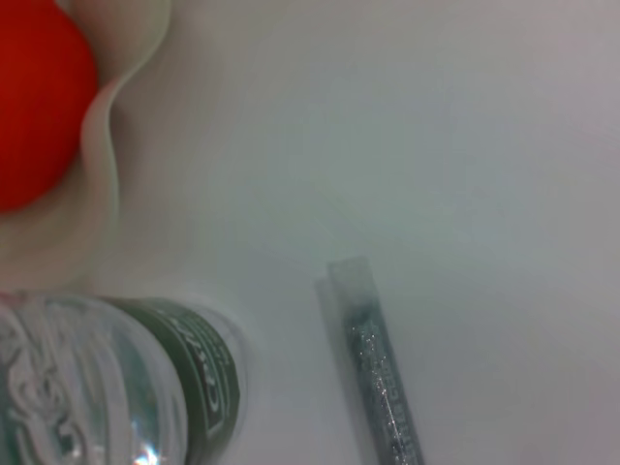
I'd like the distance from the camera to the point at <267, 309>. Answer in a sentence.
The camera sees the point at <267, 309> at a depth of 0.212 m.
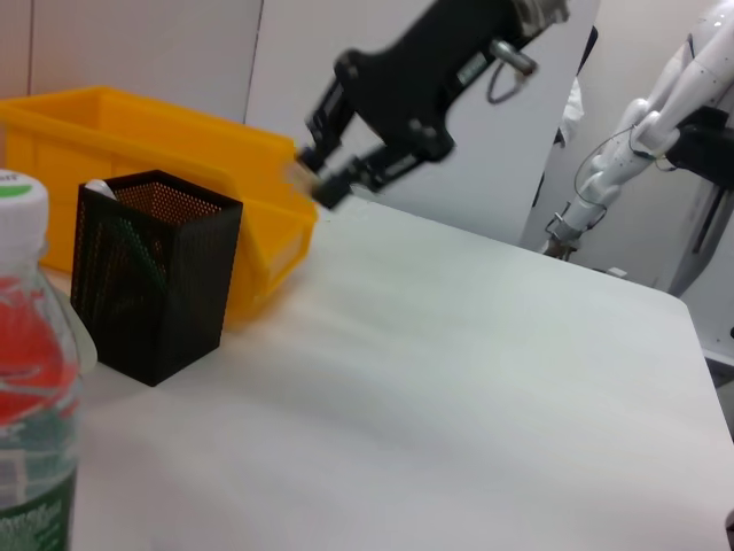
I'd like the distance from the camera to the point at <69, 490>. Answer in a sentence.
The camera sees the point at <69, 490> at a depth of 0.240 m.
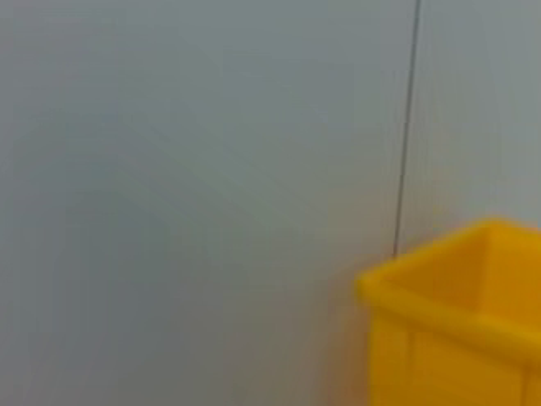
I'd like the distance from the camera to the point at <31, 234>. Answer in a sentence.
The camera sees the point at <31, 234> at a depth of 0.394 m.
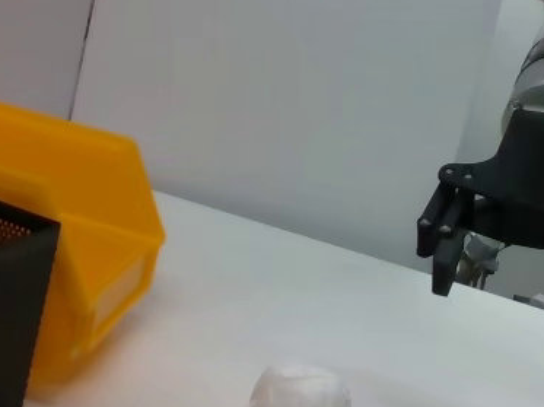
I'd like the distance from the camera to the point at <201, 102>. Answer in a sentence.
The camera sees the point at <201, 102> at a depth of 0.933 m.
